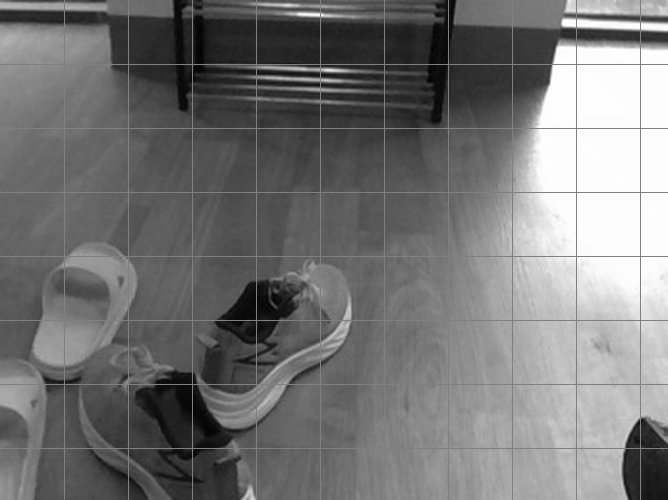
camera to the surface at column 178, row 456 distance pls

64.4 cm

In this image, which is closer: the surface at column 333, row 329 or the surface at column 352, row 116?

the surface at column 333, row 329

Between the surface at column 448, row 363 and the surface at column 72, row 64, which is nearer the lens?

the surface at column 448, row 363

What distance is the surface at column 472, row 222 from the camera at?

119.5 cm

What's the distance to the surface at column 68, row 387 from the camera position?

80.1 cm

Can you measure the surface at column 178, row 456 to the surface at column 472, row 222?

68.2 cm

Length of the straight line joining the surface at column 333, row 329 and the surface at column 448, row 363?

14.2 cm

